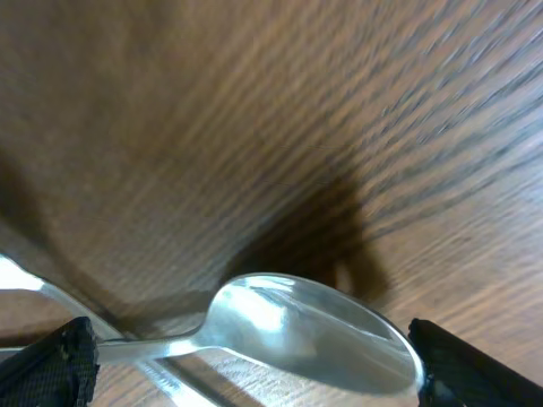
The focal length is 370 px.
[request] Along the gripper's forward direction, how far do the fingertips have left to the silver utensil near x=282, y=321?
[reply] Roughly 8 millimeters.
